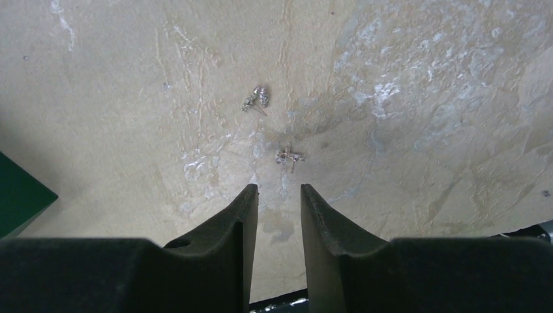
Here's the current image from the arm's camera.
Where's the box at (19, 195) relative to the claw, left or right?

left

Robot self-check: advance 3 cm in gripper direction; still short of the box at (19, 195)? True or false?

False

